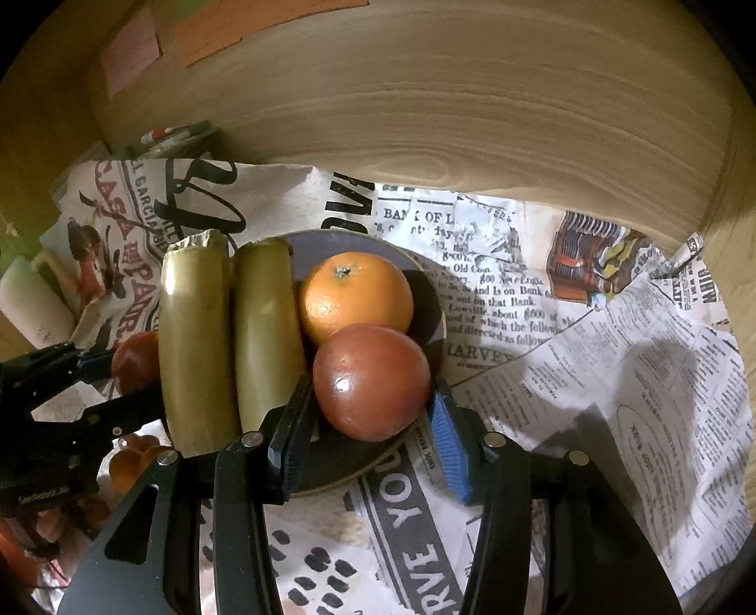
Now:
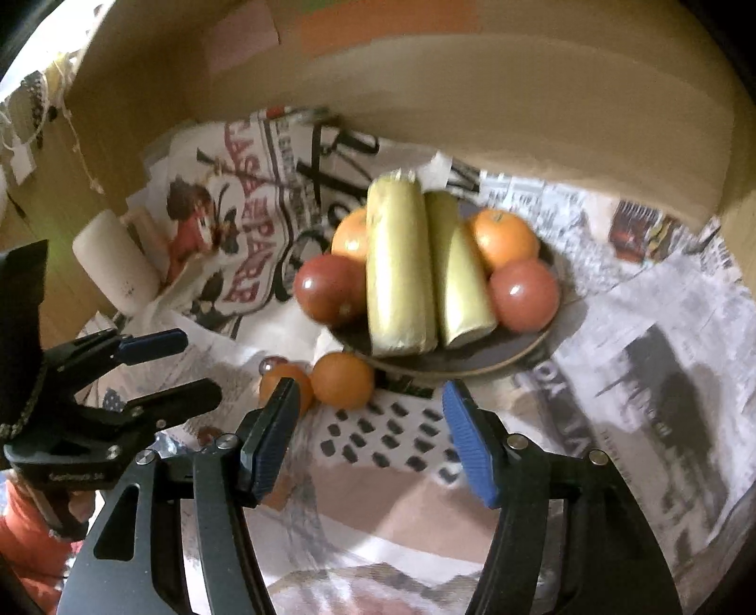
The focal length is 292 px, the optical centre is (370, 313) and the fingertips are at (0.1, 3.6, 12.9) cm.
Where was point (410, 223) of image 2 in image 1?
[196, 308]
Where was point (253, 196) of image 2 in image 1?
[128, 239]
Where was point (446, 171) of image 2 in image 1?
[325, 190]
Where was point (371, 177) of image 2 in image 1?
[235, 208]
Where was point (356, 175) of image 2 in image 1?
[220, 208]
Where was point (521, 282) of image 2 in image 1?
[351, 371]
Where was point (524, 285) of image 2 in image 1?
[355, 376]
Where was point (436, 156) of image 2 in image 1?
[311, 174]
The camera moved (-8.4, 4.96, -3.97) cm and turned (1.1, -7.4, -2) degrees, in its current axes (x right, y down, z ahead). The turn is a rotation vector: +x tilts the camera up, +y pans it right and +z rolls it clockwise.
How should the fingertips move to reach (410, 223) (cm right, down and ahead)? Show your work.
In image 1: (196, 308)
Lens distortion: too large to triangulate
Estimated depth ≈ 15.7 cm
Right of the camera ≈ 2.3 cm
Down from the camera ≈ -5.0 cm
Offset = (right, down, depth) − fingertips = (2.3, -5.0, 15.7) − (0.1, 3.6, 12.9) = (2.2, -8.6, 2.8) cm
Between the fingers? no
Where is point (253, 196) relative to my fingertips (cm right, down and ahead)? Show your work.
In image 1: (128, 239)
Lens distortion: too large to triangulate
Estimated depth ≈ 28.5 cm
Right of the camera ≈ -12.8 cm
Down from the camera ≈ -12.8 cm
Offset = (right, down, depth) − fingertips = (-12.8, -12.8, 28.5) − (0.1, 3.6, 12.9) = (-12.9, -16.4, 15.6) cm
Between the fingers? no
